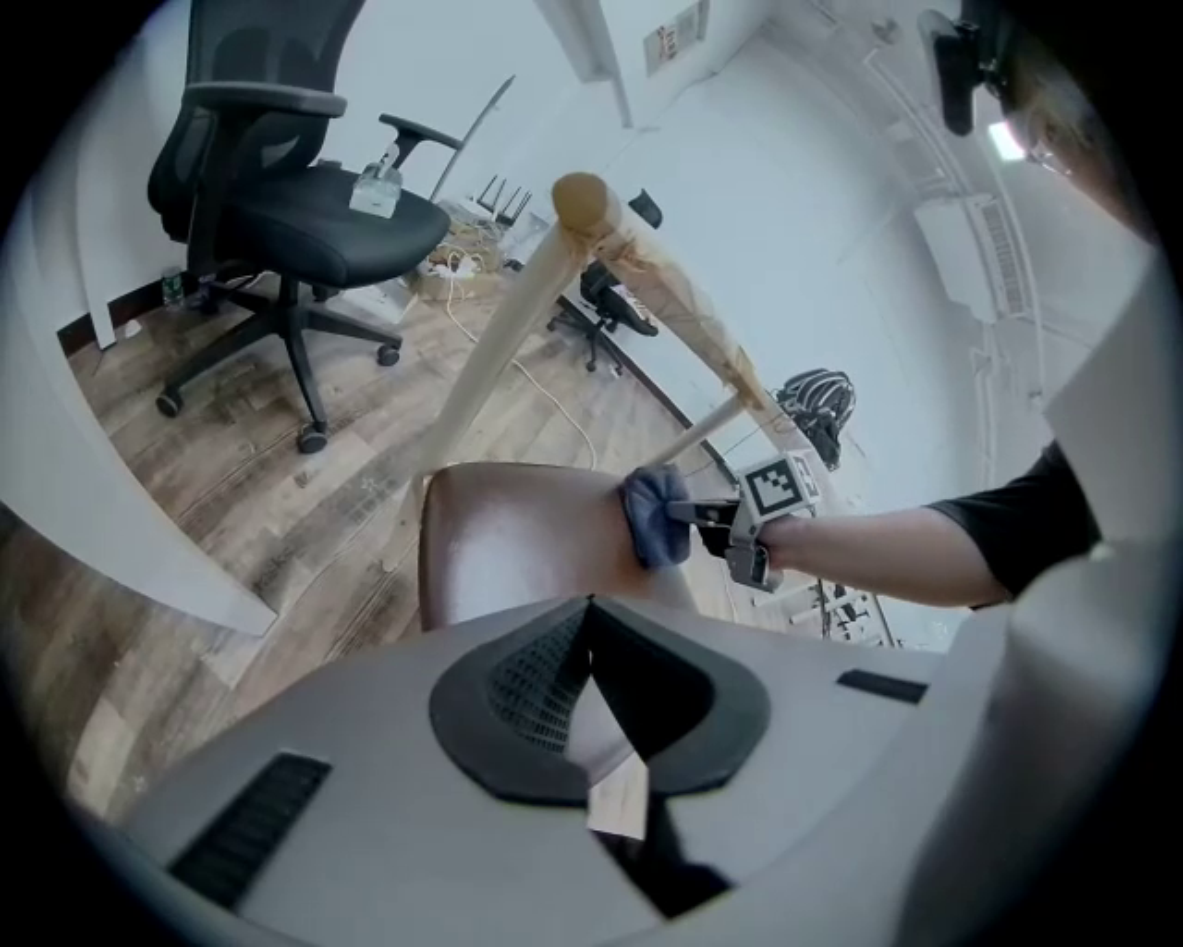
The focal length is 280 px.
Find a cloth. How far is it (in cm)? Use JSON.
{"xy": [658, 537], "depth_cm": 39.8}
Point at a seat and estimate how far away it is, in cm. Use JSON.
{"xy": [511, 533], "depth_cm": 27.5}
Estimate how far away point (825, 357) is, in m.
1.894
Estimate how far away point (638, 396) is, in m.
2.150
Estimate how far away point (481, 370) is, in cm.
18.3
